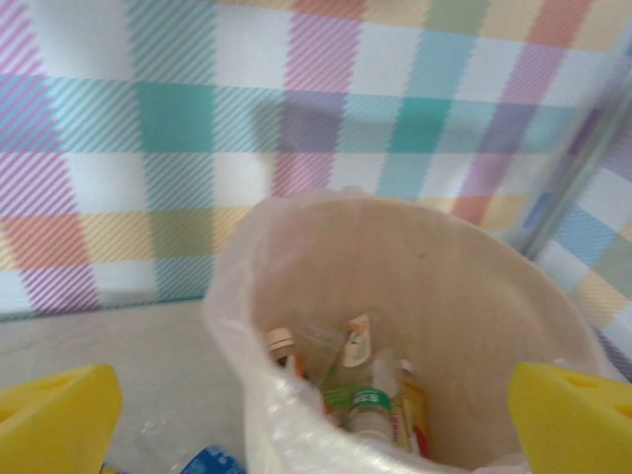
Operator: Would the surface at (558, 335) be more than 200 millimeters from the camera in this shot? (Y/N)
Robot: Y
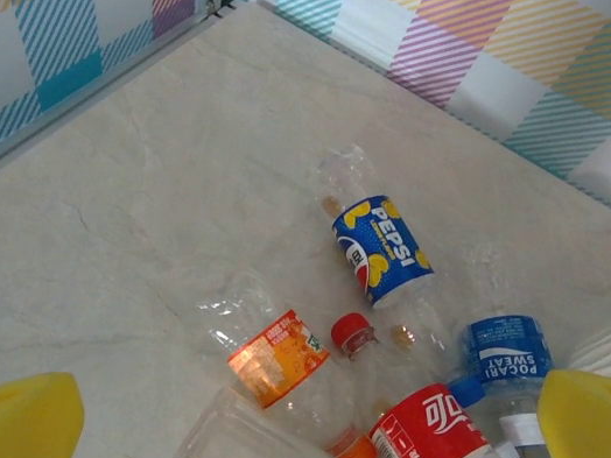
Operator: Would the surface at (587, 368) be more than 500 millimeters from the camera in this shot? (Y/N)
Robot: N
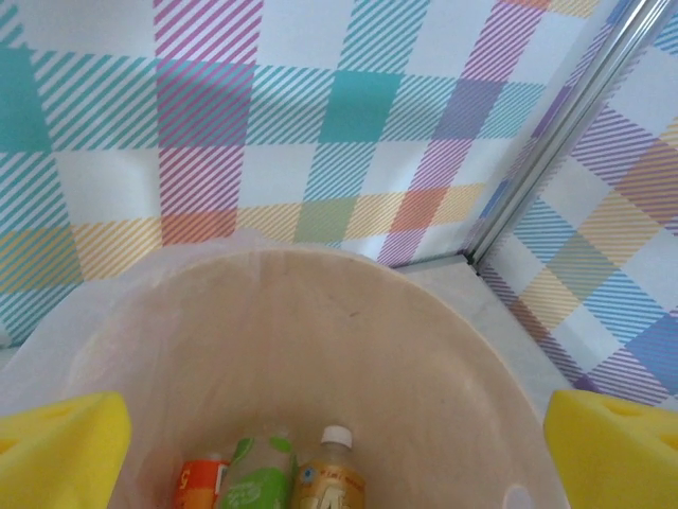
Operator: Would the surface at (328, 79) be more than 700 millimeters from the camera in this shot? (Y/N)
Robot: N
